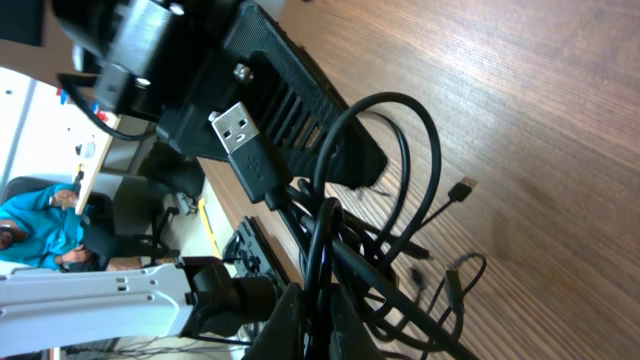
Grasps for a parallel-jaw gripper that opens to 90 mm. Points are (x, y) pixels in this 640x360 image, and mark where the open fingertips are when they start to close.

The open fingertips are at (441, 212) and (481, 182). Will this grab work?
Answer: Yes

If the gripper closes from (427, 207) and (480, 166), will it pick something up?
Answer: No

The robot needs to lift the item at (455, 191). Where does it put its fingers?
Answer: [[448, 180], [470, 211]]

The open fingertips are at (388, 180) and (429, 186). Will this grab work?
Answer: Yes

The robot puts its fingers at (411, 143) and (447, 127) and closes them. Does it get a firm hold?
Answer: No

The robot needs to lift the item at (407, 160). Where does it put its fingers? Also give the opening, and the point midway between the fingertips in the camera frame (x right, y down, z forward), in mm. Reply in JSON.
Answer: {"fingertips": [[396, 162], [420, 156]], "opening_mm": 32, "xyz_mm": [107, -23, 380]}

